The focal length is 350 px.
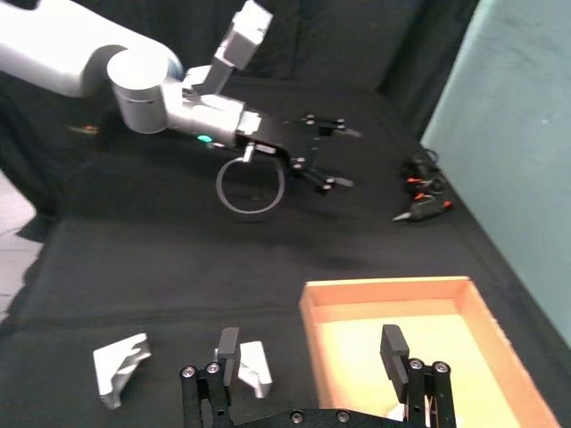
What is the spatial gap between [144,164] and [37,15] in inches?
8.27

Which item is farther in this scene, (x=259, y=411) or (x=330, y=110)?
(x=330, y=110)

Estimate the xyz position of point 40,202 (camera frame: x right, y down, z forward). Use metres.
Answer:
(-0.786, -0.038, 1.120)

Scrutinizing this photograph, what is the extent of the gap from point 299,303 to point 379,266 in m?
0.129

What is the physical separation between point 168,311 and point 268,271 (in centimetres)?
12.1

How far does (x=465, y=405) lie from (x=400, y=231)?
23.4 cm

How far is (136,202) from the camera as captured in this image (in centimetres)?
45.6

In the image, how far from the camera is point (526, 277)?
2.538 feet

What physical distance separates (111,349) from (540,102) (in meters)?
0.903

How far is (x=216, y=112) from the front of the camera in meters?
0.398

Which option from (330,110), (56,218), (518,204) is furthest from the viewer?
(518,204)

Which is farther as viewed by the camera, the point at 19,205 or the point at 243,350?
the point at 19,205

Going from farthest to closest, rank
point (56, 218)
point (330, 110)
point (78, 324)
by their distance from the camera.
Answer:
point (330, 110)
point (56, 218)
point (78, 324)

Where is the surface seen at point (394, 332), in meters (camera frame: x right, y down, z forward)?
(0.048, 0.051, 0.151)

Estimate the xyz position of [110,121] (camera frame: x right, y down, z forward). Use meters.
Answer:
(-0.285, -0.152, 0.570)

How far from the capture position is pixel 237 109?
40.2cm

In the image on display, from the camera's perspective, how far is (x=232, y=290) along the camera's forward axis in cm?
39.0

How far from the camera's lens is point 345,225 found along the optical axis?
498 millimetres

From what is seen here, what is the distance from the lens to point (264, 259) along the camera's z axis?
0.429 metres

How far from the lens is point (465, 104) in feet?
3.186

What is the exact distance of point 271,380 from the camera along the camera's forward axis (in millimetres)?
329

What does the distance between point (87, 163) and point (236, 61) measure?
29.4 centimetres

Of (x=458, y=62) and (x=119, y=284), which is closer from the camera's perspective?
(x=119, y=284)
